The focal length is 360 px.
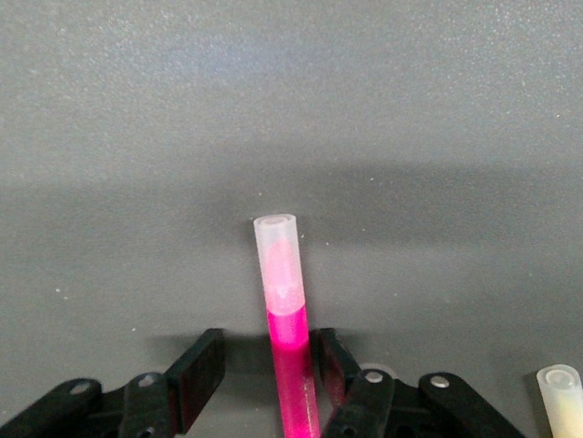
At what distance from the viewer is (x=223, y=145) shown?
133 mm

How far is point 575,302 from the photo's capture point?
0.149 metres

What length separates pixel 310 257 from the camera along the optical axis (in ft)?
0.474

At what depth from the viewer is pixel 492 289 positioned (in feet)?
0.484

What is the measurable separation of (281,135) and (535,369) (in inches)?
5.92

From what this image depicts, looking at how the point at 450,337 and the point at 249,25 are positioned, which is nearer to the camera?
the point at 249,25

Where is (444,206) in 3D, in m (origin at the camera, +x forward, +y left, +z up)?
(0.139, -0.059, 0.005)

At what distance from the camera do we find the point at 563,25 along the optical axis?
122 millimetres

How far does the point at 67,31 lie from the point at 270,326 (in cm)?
12.8

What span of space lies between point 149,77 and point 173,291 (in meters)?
0.082

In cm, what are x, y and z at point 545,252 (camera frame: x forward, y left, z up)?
(14.3, -10.2, -1.4)

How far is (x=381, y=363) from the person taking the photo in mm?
157

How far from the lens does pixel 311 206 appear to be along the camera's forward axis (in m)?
0.139

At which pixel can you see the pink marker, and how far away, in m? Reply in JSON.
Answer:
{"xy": [284, 303], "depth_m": 0.139}

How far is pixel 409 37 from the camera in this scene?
124 millimetres

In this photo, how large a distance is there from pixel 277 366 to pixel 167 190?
0.083m
